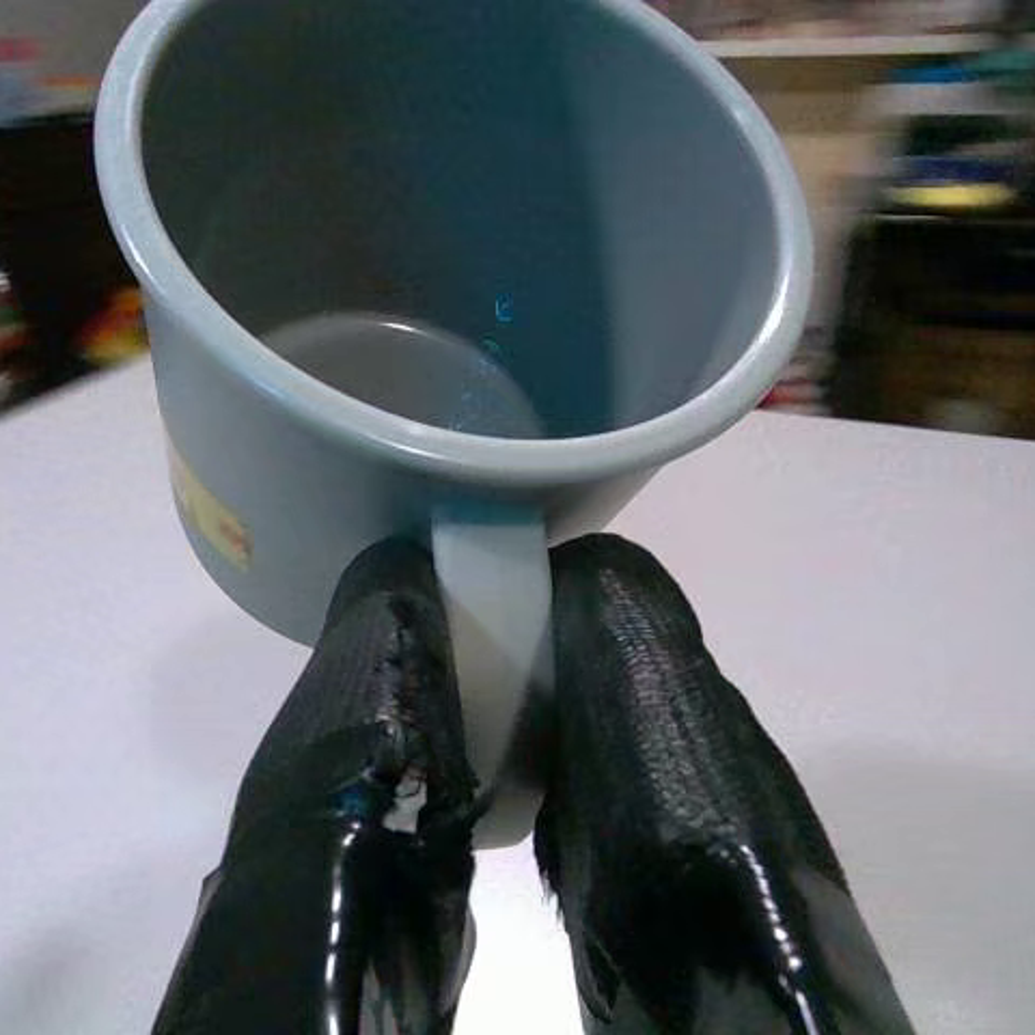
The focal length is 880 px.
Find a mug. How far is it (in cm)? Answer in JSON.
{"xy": [352, 307], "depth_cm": 16.9}
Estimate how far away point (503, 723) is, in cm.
7.8
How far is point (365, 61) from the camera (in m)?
0.12
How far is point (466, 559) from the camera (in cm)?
8.2
